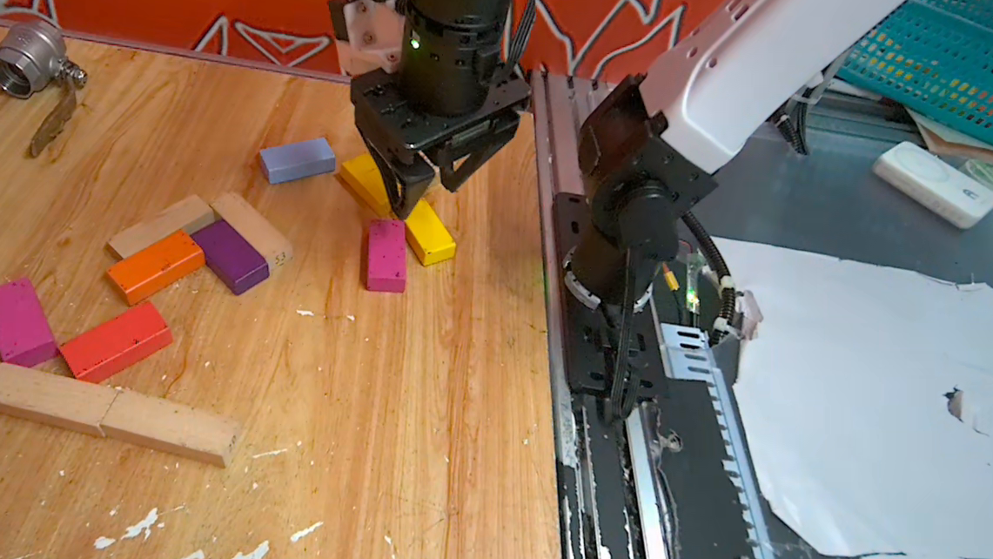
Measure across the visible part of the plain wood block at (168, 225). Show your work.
Real size ≈ 7.6 cm
Edge pixels: (115, 253), (208, 205)
Size in the image = sqrt((208 - 115)^2 + (253 - 205)^2) = 105 px
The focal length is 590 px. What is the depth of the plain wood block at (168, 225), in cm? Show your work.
Distance = focal length * real size / size in the image = 590 * 7.6 / 105 = 42.7 cm
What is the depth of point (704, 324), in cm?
46.9
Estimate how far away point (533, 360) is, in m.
0.43
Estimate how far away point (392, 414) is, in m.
0.39
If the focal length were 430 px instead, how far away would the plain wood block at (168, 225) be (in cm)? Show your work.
Distance = focal length * real size / size in the image = 430 * 7.6 / 105 = 31.1 cm
